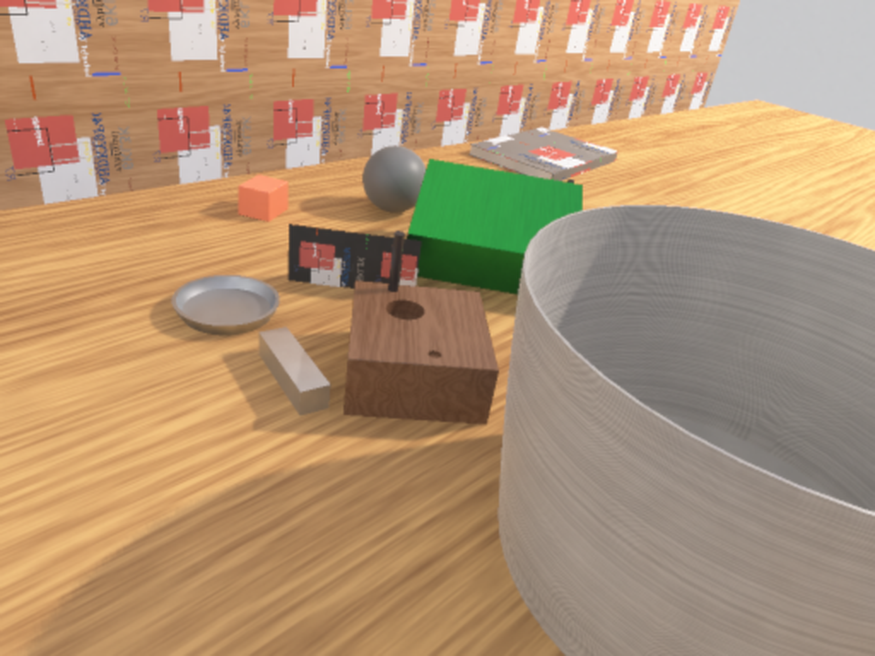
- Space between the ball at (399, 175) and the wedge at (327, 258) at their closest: 13.8 cm
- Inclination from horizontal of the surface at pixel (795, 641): 84°
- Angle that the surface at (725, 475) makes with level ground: 87°
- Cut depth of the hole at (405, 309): 1.0 cm
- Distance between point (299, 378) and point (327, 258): 15.2 cm
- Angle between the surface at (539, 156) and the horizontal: 0°
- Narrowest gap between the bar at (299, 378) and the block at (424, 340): 0.9 cm
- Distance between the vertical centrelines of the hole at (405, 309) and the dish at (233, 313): 13.2 cm
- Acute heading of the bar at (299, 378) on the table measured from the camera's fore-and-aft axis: 37°
